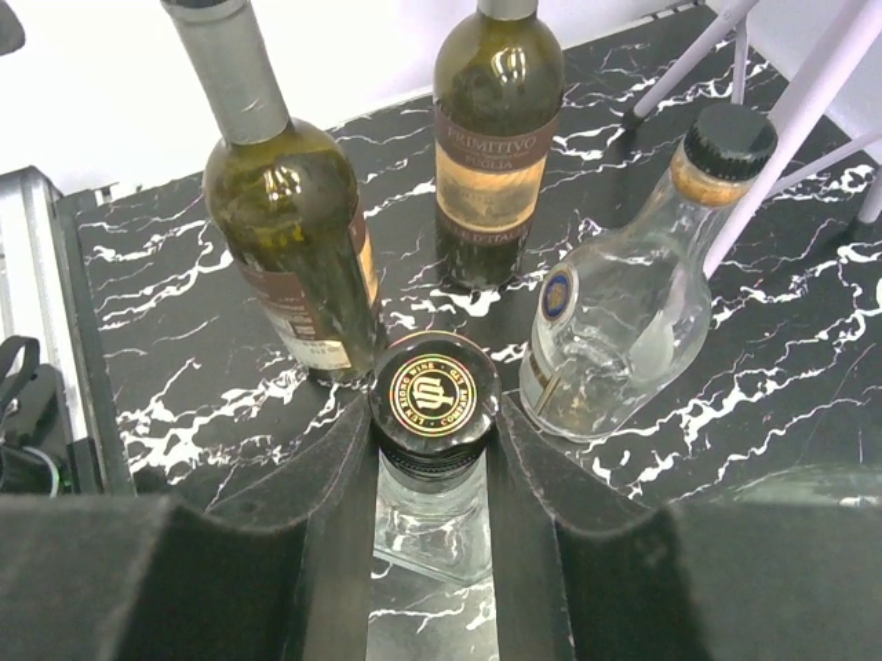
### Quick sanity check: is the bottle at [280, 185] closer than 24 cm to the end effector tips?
Yes.

